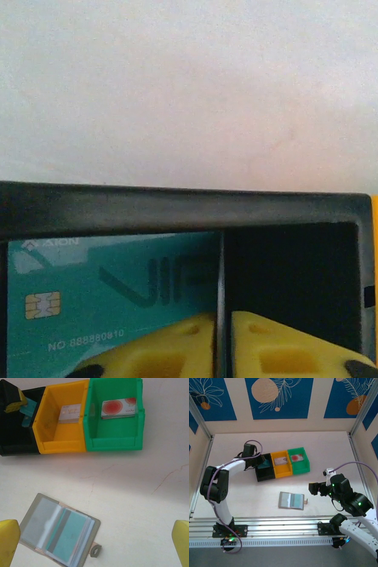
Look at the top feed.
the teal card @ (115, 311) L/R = left
